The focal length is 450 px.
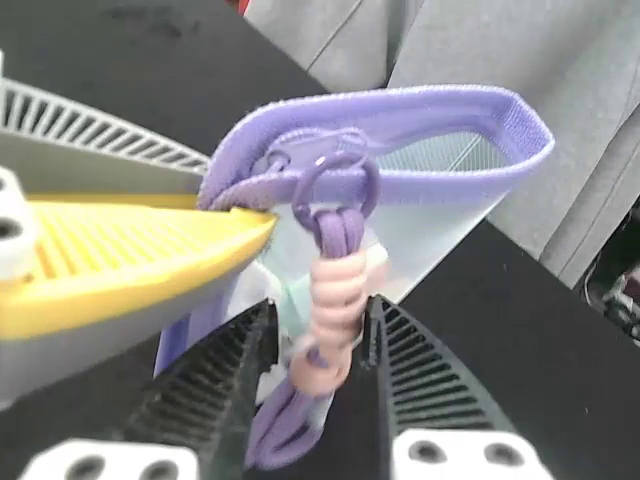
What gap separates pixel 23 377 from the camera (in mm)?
77

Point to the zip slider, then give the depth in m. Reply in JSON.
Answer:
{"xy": [291, 165], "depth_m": 0.131}

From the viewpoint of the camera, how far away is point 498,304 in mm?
381

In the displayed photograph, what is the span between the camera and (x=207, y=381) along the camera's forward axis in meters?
0.10

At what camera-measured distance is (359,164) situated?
0.423ft

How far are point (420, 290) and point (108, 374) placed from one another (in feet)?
0.76

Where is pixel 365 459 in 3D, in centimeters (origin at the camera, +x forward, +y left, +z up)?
(27.6, -3.1, -13.6)

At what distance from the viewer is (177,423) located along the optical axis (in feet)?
0.27

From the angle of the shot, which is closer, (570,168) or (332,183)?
(332,183)

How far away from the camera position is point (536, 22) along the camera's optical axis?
18.06 inches

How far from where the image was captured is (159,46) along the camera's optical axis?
17.83 inches

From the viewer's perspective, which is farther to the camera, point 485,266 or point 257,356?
point 485,266

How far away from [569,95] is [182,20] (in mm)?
426

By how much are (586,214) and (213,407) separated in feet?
1.90

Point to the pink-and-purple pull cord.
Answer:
(339, 290)

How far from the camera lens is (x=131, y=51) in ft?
1.43

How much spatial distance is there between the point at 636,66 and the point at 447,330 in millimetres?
348

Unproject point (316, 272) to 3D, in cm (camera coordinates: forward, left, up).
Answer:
(13.1, -0.1, -1.1)

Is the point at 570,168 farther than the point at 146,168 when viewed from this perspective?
Yes
